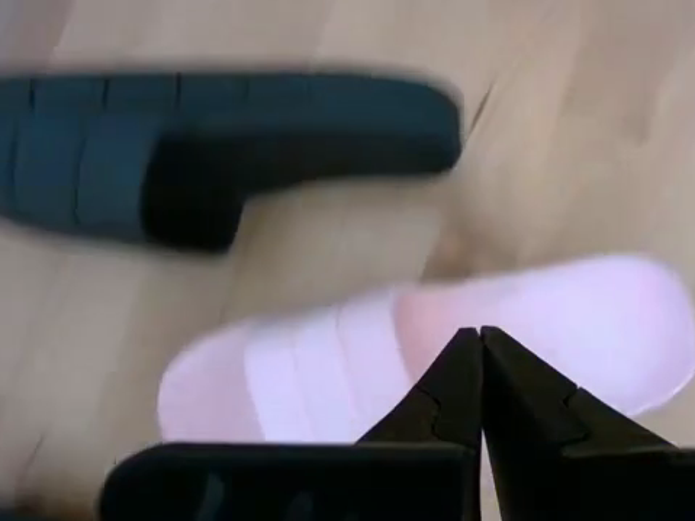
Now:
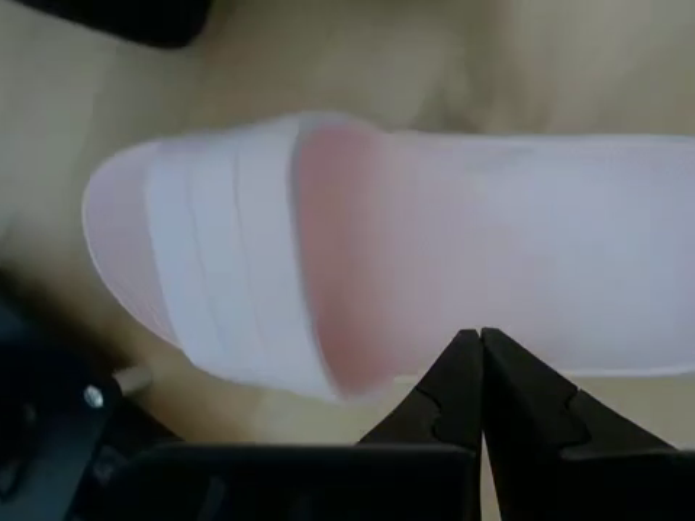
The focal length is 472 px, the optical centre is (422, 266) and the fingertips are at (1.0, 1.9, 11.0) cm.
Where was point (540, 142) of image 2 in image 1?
[528, 276]
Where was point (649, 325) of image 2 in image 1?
[622, 379]
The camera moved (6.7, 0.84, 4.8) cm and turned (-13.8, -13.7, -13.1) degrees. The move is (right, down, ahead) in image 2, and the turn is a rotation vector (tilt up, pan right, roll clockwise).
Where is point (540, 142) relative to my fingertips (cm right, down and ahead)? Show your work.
Match in image 1: (528, 276)
Lens distortion: small
Corrected for the turn = (528, 276) rotated by (13.8, 13.7, 13.1) degrees = (667, 198)
Shift in x = 667 - 540 = 127 px
Pixels from centre = 667 - 422 = 245 px
Depth = (focal length · move right - pixels from centre · move ahead) / shift = (472 · 6.7 - 245 · 4.8) / 127 = (3162.4 - 1176) / 127 = 1986.4 / 127 = 15.6 cm
Right of the camera = (x - centre x) · depth / focal length = (540 - 422) · 15.6 / 472 = 3.9 cm
Down from the camera = (y - centre y) · depth / focal length = (142 - 266) · 15.6 / 472 = -4.1 cm
Offset = (right, down, depth) - fingertips = (3.9, -4.1, 15.6) - (1.0, 1.9, 11.0) = (2.9, -6.0, 4.6) cm
Between the fingers? no
